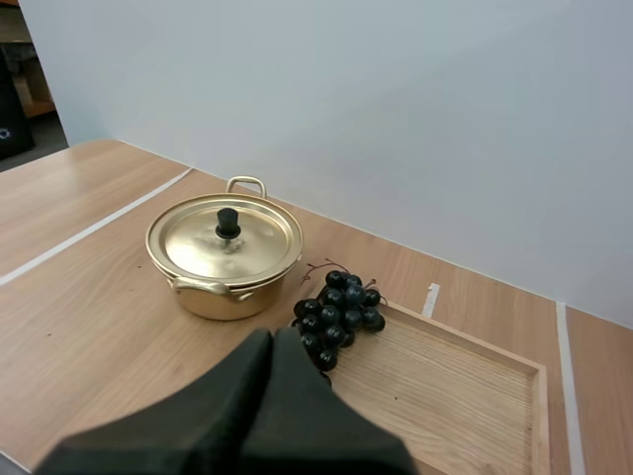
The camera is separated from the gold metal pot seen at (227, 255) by 40 cm.
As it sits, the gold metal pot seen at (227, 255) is 10 cm tall.
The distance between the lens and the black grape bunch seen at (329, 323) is 37 cm.
